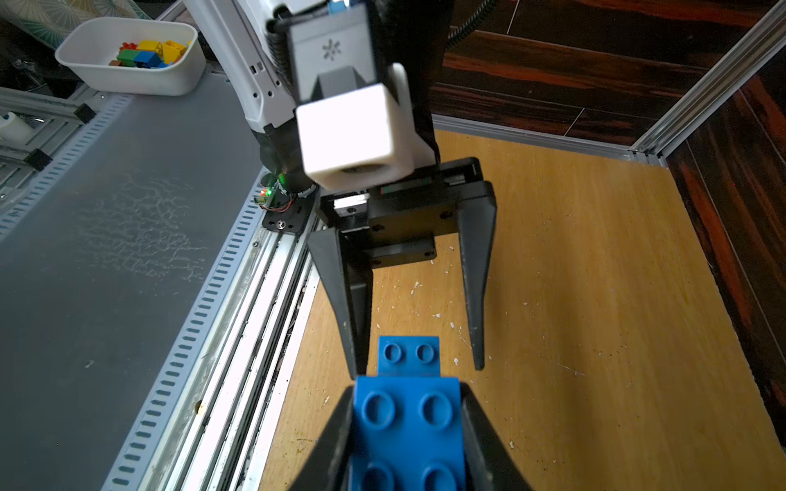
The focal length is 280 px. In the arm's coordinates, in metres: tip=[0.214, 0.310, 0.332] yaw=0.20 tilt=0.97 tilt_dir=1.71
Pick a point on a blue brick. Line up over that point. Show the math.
Blue brick: at (407, 353)
Going straight down, the gripper lands at: (399, 400)
Error right in the picture ≈ 0.003 m
Error up in the picture ≈ 0.013 m
Picture right, in the arm's axes = (cos(yaw), sin(yaw)) = (cos(0.20), sin(0.20)) = (0.980, 0.199)
Picture up, in the arm's axes = (-sin(yaw), cos(yaw)) = (-0.199, 0.980)
Move = error right × picture right + error up × picture up = 0.003 × (0.980, 0.199) + 0.013 × (-0.199, 0.980) = (0.000, 0.013) m
Target = tip + move = (0.214, 0.310) + (0.000, 0.013) = (0.214, 0.323) m
Length of the move = √(0.000² + 0.013²) = 0.013 m
Lined up before moving (within 0.02 m)? 0.013 < 0.02, so yes
